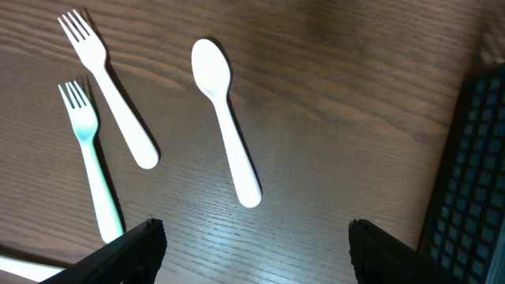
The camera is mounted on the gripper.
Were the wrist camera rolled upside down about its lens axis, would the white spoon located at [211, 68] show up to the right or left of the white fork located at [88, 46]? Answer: left
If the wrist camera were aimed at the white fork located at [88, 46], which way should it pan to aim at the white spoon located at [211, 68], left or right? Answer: right
